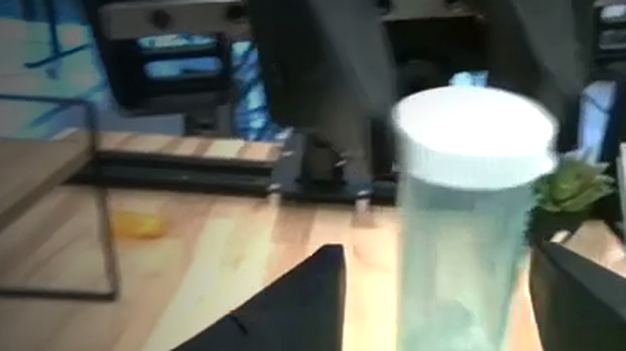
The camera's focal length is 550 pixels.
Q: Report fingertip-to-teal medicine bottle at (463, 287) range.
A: Roughly 19 mm
